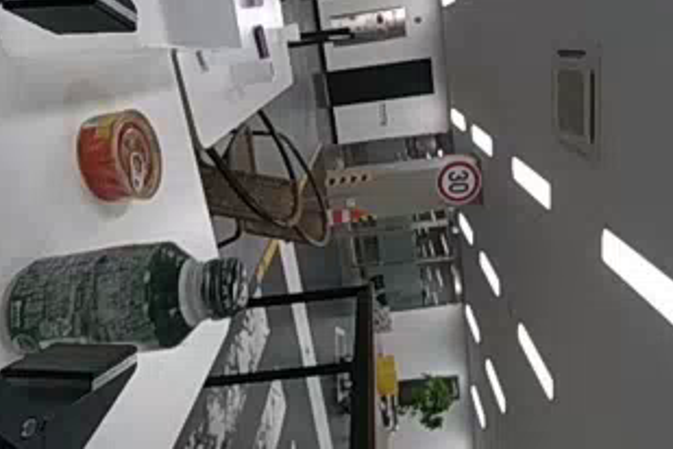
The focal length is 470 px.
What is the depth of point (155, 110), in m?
0.503
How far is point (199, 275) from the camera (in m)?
0.282
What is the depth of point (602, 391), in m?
3.943
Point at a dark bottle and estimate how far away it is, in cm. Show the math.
Position in the image: (96, 299)
Edge pixels: (7, 298), (251, 294)
Apparent size = √((251 - 7)² + (298 - 294)²) = 244 px
Actual size ≈ 13.9 cm
Depth = focal length · actual size / apparent size = 470 · 13.9 / 244 = 26.8 cm
